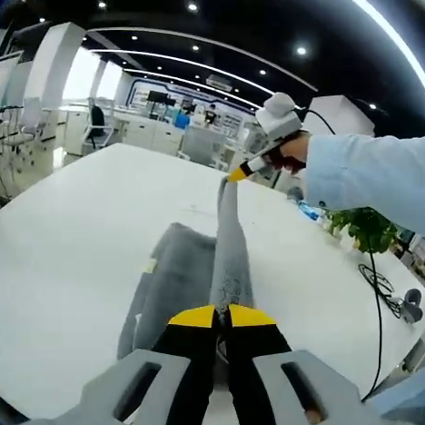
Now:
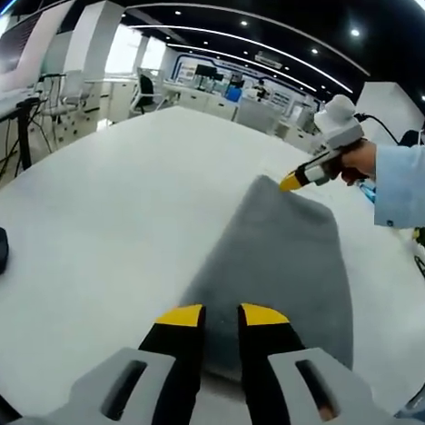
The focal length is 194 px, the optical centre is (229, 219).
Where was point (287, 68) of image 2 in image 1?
[237, 90]
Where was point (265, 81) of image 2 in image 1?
[216, 104]
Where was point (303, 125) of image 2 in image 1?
[250, 147]
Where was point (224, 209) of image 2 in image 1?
[135, 252]
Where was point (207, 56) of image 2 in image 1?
[161, 81]
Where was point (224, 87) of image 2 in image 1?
[176, 112]
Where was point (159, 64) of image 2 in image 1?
[114, 90]
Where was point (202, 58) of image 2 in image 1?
[156, 83]
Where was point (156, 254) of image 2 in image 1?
[80, 291]
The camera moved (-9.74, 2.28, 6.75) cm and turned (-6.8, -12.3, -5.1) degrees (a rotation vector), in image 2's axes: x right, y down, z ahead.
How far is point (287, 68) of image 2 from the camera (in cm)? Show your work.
In image 1: (237, 90)
Lens distortion: too large to triangulate
Depth ≈ 454.6 cm
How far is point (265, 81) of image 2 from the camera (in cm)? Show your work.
In image 1: (216, 104)
Lens distortion: too large to triangulate
Depth ≈ 501.6 cm
